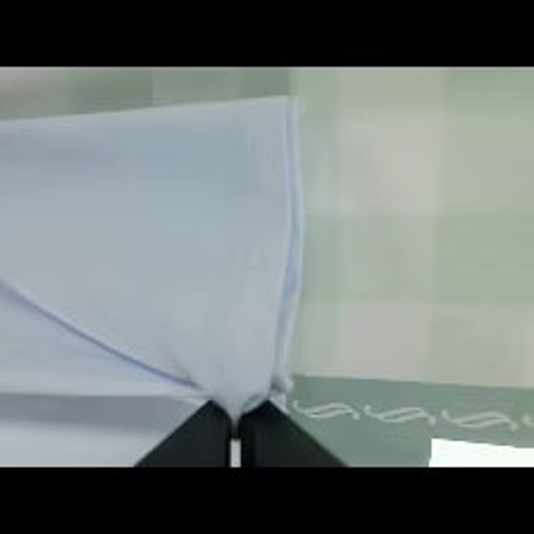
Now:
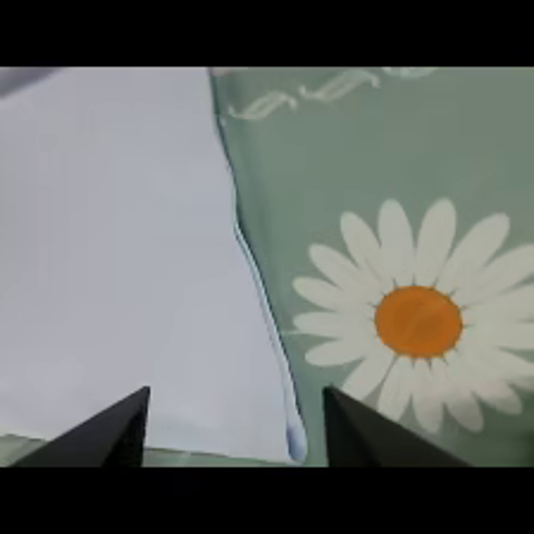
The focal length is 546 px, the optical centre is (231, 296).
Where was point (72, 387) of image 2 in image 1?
out of view
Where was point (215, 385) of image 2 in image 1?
out of view
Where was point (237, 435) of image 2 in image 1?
out of view
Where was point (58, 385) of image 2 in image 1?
out of view
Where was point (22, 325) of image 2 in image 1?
out of view
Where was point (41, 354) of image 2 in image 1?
out of view
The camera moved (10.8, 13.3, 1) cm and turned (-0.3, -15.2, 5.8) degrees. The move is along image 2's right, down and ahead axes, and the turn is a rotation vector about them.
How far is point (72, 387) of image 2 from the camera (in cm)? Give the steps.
Same point in image 1: out of view, so can't triangulate
Estimated depth ≈ 39.8 cm
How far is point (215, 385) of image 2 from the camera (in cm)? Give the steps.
Same point in image 1: out of view, so can't triangulate
Estimated depth ≈ 33.8 cm
